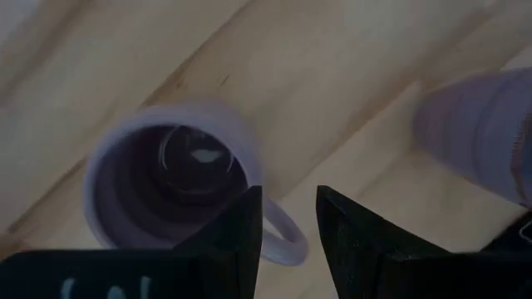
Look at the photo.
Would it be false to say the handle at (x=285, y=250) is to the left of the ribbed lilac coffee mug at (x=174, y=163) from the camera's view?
yes
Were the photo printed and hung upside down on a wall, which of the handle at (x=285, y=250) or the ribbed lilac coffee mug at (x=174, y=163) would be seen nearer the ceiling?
the handle
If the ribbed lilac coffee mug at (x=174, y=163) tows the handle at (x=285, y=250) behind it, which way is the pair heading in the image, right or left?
left
